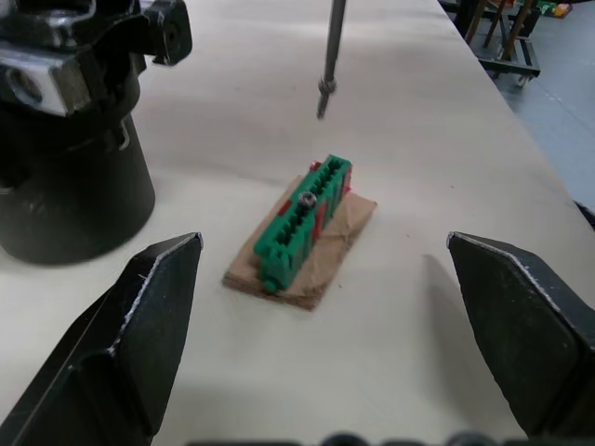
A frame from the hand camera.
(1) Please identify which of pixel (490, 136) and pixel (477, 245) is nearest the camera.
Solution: pixel (477, 245)
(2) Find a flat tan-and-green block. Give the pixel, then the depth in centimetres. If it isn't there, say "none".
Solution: (301, 227), 10.0 cm
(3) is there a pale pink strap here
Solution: no
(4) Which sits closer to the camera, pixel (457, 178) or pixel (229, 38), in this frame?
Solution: pixel (457, 178)
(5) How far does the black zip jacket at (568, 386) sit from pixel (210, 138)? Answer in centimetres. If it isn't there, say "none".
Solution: none
